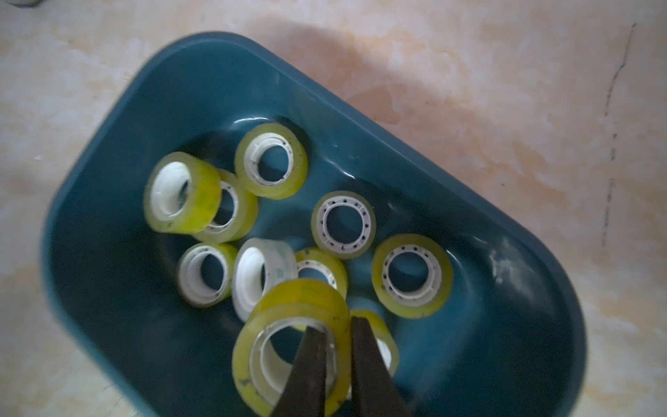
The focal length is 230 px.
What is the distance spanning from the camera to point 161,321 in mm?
142

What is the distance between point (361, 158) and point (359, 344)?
105 millimetres

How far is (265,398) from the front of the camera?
8.5 centimetres

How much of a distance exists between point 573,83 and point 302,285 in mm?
227

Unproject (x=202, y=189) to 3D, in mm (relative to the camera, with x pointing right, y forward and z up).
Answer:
(-82, 146, 10)

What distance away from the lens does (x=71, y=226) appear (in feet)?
0.418

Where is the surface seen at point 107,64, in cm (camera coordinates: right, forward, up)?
(-20.4, 21.0, 12.0)

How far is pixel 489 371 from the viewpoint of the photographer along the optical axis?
0.127 metres

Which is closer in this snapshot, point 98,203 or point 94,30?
point 98,203

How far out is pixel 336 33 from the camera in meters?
0.189

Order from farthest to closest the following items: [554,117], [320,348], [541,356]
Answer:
[554,117] → [541,356] → [320,348]

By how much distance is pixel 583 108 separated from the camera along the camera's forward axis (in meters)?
0.164

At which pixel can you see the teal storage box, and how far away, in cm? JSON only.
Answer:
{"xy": [505, 217], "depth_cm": 10.4}

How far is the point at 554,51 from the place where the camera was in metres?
0.170

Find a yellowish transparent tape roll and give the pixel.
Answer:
(299, 295)

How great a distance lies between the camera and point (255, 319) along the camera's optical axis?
8.5cm

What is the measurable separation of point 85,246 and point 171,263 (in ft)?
0.170

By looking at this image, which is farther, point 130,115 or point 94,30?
point 94,30

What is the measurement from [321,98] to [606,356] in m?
0.230
